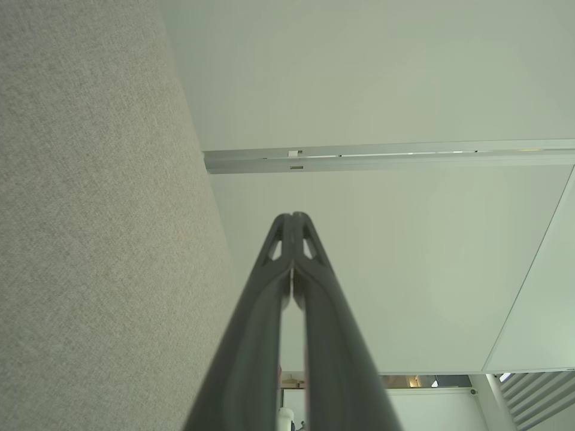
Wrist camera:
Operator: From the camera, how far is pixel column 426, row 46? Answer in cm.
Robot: 57.2 centimetres
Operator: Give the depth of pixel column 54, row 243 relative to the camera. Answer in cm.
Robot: 16.3 centimetres
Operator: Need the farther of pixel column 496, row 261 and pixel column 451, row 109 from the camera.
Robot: pixel column 496, row 261
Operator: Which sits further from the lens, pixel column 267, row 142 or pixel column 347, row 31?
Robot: pixel column 267, row 142
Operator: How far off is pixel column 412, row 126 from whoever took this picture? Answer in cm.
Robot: 67.7 centimetres
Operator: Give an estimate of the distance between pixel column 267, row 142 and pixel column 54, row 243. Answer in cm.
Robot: 61.6 centimetres
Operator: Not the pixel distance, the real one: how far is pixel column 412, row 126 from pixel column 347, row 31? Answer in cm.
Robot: 25.8 centimetres
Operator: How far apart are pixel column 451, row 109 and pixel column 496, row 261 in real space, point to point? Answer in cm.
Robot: 52.5 centimetres
